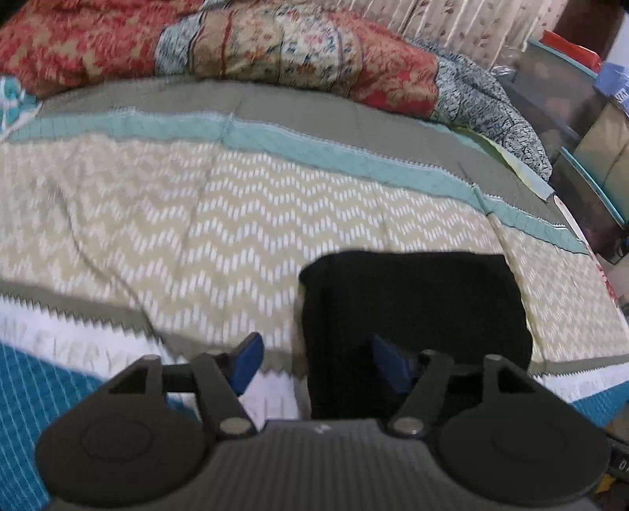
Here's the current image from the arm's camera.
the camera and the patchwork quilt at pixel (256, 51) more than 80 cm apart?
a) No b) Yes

a

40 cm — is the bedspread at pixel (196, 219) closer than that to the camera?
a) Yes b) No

a

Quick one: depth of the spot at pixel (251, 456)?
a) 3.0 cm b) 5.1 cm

b

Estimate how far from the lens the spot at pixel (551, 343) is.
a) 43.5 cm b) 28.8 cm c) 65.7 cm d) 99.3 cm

b

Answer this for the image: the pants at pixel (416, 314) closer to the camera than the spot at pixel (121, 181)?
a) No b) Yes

b

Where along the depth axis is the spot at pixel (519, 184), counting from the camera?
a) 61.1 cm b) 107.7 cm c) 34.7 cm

a

